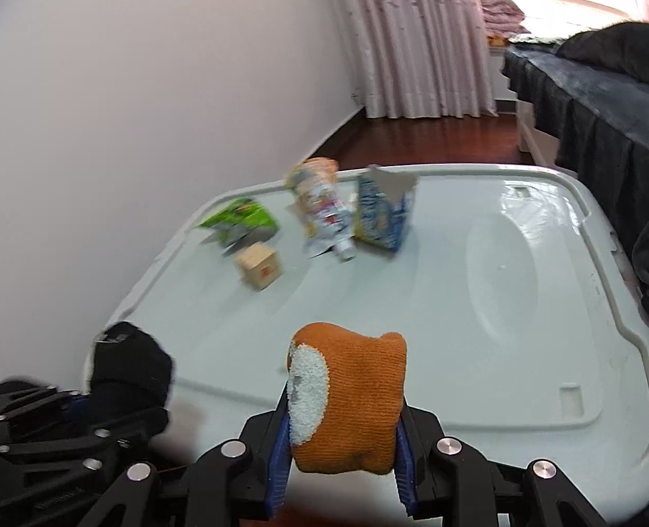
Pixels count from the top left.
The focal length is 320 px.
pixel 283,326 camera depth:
11.7 inches
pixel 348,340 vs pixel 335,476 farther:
Pixel 335,476
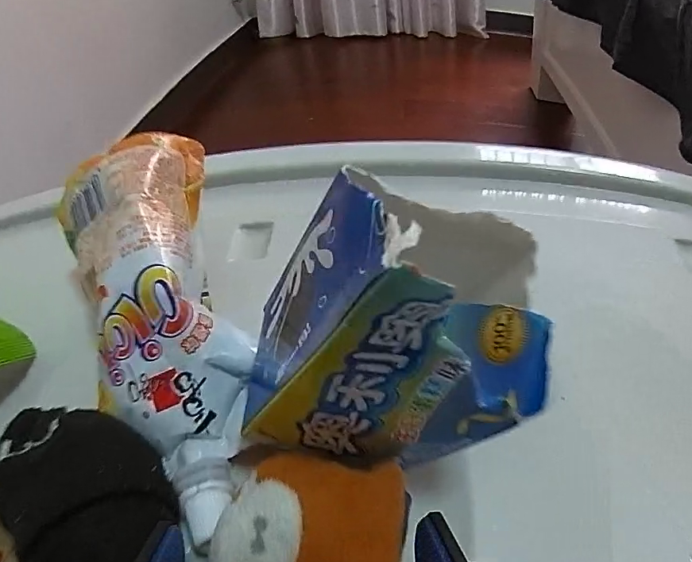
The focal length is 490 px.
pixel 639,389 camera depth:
6.3 inches
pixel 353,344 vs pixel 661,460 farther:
Pixel 661,460
